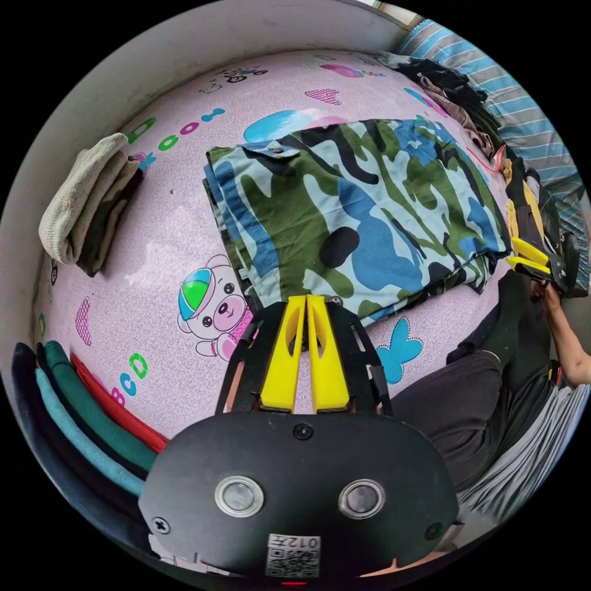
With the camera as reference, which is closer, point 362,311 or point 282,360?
point 282,360

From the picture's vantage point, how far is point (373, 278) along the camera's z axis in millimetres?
212

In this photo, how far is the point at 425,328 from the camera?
0.247 metres

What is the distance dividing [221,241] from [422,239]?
0.305 m

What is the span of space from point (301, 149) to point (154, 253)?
265 mm

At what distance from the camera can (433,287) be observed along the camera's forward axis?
0.228 metres

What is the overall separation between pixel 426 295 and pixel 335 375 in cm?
25.4

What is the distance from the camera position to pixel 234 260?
0.669 ft

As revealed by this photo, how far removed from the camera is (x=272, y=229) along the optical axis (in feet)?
0.649

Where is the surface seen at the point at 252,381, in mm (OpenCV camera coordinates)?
(-19, 35, 68)

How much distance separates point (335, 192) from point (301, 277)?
12.4cm

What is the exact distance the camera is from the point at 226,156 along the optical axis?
163 millimetres

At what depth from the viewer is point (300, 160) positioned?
181 mm

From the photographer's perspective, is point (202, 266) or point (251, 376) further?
point (202, 266)

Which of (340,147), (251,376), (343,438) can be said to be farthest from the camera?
(340,147)

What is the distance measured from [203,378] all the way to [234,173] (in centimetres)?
27.8

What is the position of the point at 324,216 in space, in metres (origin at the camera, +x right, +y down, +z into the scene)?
(0.035, -0.107, 0.204)

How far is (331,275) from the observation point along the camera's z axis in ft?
0.694

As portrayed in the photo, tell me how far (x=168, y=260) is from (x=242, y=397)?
242 mm

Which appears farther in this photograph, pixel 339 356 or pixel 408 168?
pixel 408 168

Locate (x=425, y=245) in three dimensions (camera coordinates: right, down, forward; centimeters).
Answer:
(20.6, -8.7, 22.4)

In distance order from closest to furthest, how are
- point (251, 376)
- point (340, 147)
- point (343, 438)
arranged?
point (343, 438) < point (251, 376) < point (340, 147)

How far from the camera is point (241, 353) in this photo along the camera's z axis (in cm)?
8.0
